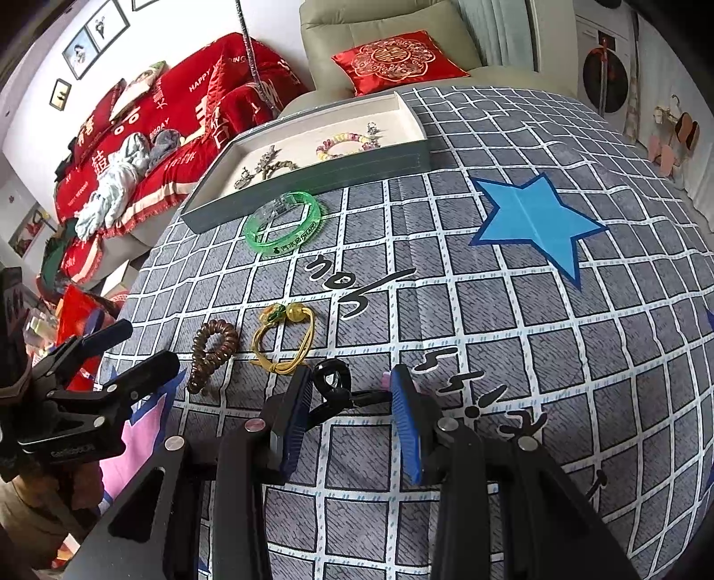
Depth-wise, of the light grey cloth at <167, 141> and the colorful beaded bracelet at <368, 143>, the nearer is the colorful beaded bracelet.
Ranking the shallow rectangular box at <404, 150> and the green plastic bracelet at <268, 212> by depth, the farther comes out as the green plastic bracelet.
